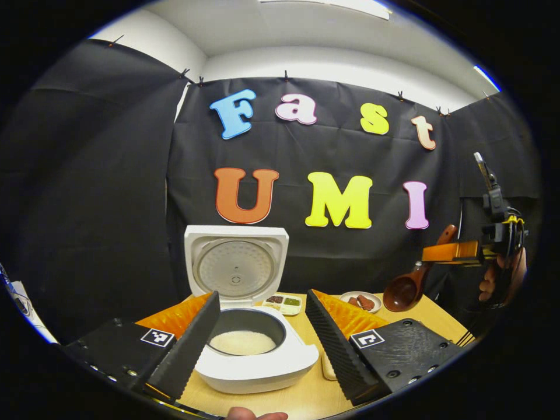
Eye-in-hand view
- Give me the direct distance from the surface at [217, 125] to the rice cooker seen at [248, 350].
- Approximately 108.6 cm
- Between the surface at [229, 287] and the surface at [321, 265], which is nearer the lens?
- The surface at [229, 287]
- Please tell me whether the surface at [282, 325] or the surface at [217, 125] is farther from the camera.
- The surface at [217, 125]
